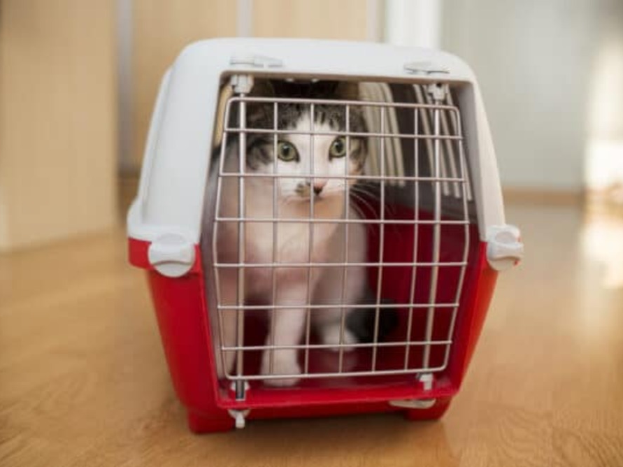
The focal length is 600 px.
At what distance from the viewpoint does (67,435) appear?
773mm

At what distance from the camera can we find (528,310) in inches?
56.7

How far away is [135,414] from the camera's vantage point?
2.75 feet

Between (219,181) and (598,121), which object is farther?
(598,121)

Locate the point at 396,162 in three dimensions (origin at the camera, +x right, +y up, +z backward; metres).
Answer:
(0.16, 0.14, -1.15)

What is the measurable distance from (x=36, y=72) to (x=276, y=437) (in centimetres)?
171

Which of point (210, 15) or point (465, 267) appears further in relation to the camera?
point (210, 15)

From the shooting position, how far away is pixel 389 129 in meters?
1.16

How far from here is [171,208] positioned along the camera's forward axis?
68 centimetres

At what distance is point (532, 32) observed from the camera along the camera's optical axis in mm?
3789

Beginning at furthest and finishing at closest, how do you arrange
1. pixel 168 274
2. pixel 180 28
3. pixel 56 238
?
1. pixel 180 28
2. pixel 56 238
3. pixel 168 274

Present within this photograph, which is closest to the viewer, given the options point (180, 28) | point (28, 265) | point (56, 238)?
point (28, 265)

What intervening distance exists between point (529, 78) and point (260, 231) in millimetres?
3488

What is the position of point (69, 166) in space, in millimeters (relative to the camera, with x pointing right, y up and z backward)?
(-893, 249, -2216)

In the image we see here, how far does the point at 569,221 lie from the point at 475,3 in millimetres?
1594

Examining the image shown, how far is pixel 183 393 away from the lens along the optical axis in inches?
29.1

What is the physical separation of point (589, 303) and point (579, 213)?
2.21 meters

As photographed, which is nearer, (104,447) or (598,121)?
(104,447)

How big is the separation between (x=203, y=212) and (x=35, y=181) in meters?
1.54

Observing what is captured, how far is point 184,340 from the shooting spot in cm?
71

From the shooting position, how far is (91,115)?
230 cm

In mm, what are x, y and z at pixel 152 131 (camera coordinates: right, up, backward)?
(-242, 155, -912)

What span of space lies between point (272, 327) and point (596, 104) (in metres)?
3.60
